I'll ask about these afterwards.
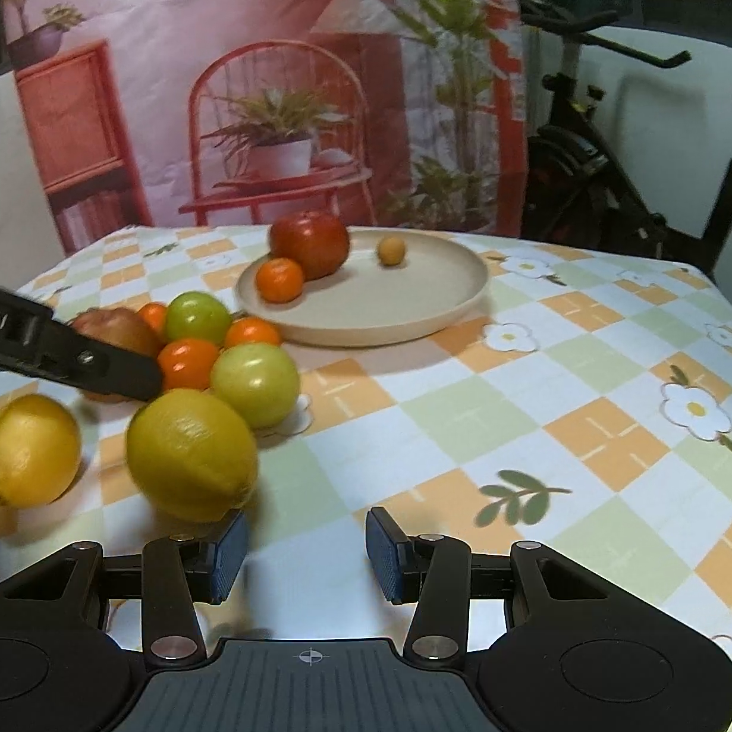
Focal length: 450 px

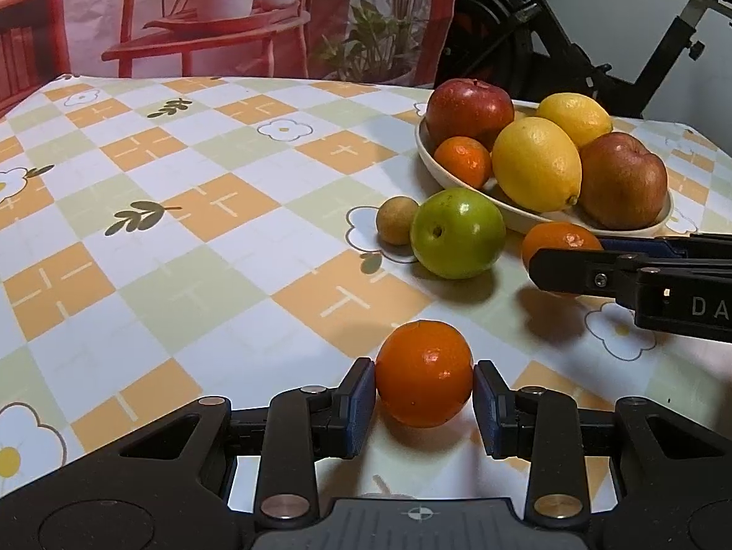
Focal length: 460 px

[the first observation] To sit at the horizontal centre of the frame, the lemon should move right.
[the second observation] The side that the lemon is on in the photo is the right.
